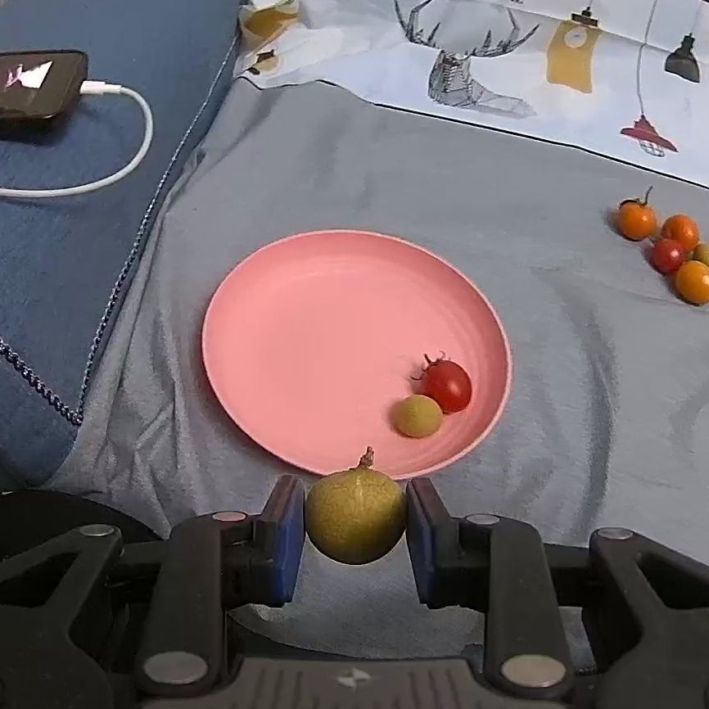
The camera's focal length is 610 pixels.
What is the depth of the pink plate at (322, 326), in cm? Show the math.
Physical size ≈ 20.0 cm
Opposite edges: (202, 342), (511, 365)
Apparent size = √((511 - 202)² + (365 - 342)²) = 310 px
Depth = focal length · physical size / apparent size = 610 · 20.0 / 310 = 39.4 cm
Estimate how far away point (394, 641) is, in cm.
30.2
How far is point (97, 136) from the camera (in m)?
0.321
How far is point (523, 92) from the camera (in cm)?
66.5
